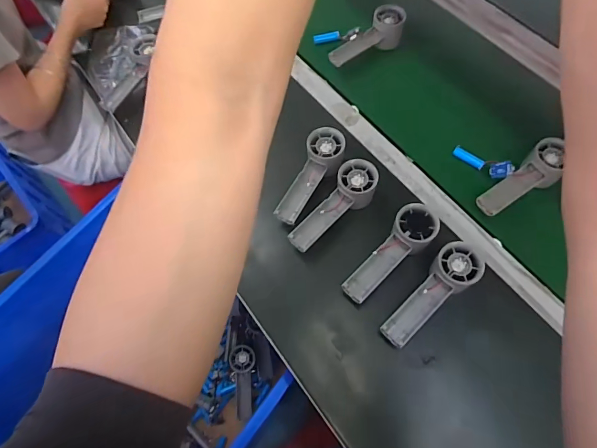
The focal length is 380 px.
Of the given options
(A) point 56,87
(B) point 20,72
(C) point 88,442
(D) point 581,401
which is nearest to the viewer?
(D) point 581,401

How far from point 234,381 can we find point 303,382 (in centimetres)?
40.9

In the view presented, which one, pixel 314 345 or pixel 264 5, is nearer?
pixel 264 5

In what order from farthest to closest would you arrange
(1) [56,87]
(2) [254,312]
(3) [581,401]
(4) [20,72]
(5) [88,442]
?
(1) [56,87], (4) [20,72], (2) [254,312], (5) [88,442], (3) [581,401]

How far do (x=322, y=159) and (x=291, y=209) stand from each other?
9.0 centimetres

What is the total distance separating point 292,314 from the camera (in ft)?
1.744

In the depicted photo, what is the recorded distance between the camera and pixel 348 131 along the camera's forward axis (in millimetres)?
636

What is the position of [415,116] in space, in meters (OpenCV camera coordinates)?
(0.202, -0.185, 0.650)

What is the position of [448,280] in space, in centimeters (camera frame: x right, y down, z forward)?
(19.1, 7.2, 47.8)

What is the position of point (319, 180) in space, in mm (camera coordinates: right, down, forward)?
(33, -66, 574)

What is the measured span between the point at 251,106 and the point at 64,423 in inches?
7.13

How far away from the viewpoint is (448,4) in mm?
758

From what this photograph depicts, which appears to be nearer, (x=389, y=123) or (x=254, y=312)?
(x=254, y=312)

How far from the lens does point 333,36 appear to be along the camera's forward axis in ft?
2.348

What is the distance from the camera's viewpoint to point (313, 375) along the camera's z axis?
496mm

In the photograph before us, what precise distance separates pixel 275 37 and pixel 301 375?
1.390ft

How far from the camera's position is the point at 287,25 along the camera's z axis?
0.615 feet

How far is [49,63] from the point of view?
68.1 cm

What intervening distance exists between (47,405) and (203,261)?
0.092 metres

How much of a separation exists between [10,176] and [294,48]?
3.963 ft

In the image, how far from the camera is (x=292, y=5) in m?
0.186

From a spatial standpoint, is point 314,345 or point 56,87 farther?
point 56,87

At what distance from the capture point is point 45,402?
0.164 metres
